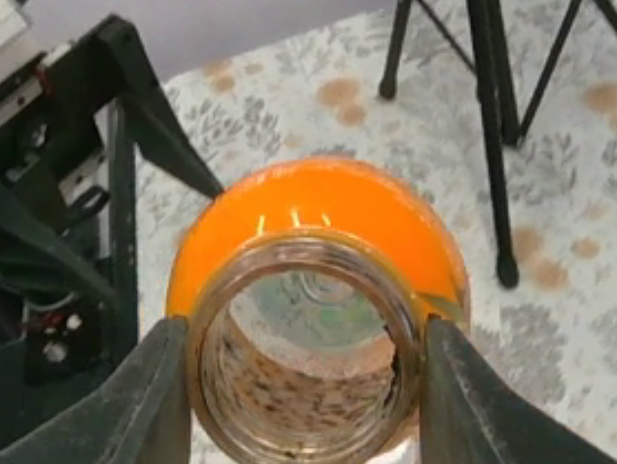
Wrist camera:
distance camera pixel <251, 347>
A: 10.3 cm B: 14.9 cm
B
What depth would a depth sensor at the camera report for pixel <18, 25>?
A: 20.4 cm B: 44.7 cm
B
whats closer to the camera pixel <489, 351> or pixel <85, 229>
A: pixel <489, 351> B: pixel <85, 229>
A
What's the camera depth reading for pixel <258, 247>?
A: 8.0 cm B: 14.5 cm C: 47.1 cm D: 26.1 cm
B
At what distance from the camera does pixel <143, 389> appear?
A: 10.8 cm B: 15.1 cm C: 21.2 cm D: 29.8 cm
A
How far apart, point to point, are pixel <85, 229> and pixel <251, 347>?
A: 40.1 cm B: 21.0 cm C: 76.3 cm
C
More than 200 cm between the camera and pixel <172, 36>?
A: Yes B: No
B
